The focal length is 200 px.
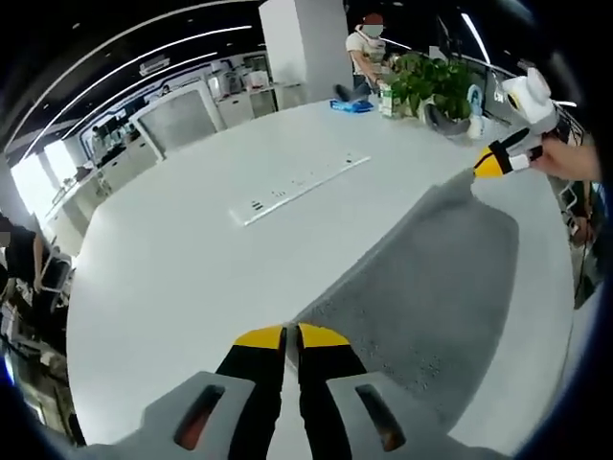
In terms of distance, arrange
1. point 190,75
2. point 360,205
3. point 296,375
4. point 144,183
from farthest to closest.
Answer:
1. point 190,75
2. point 144,183
3. point 360,205
4. point 296,375

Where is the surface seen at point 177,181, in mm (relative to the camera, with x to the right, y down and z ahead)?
(-311, -131, 438)

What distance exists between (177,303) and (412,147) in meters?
0.557

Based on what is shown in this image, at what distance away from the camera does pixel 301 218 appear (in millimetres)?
276

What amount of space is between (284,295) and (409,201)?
0.225 metres

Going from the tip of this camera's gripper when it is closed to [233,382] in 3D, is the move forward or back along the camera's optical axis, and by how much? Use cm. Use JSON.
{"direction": "back", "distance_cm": 6.9}

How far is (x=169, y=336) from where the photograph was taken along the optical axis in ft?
0.559

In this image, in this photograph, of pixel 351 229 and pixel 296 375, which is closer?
pixel 296 375

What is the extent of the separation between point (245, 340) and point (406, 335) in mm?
124

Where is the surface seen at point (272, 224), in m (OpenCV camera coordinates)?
(-0.037, -0.011, 0.273)

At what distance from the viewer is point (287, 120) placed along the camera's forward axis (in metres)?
0.658

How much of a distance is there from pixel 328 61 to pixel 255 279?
3.604 metres

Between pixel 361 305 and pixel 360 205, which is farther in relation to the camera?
pixel 360 205

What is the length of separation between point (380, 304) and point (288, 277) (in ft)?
0.325

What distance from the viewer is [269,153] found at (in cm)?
44.7

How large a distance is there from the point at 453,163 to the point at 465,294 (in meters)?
0.360

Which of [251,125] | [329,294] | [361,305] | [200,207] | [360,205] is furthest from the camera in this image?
[251,125]

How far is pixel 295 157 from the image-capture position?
0.412 meters

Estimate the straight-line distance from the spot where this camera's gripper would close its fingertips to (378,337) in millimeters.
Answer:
74

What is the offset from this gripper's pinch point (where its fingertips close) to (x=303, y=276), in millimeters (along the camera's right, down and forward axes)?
(6, -5, 87)

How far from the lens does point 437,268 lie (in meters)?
0.171

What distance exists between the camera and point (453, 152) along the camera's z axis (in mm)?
385

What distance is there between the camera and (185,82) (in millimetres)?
4188

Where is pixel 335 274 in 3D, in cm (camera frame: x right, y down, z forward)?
(3.8, 4.3, 20.7)

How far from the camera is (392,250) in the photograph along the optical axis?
209mm

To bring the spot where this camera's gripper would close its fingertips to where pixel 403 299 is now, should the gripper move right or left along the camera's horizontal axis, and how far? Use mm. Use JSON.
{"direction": "right", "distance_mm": 97}

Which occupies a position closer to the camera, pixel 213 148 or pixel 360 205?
pixel 360 205
